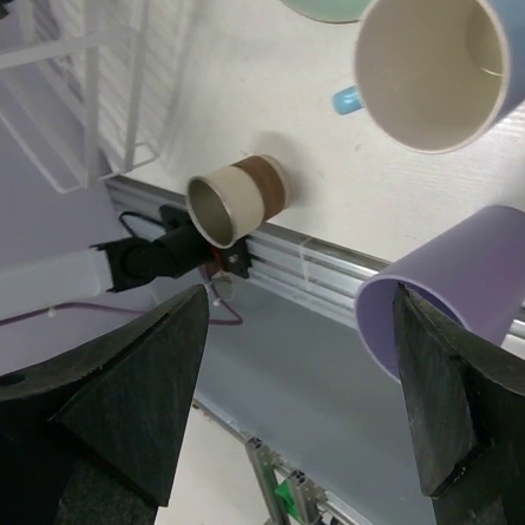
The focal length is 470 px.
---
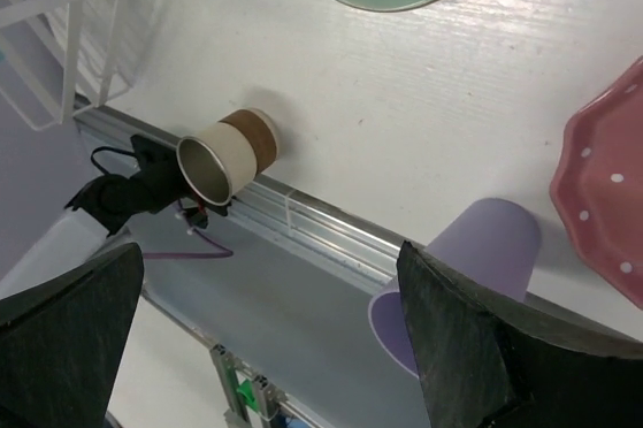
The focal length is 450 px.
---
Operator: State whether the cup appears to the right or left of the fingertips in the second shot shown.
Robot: left
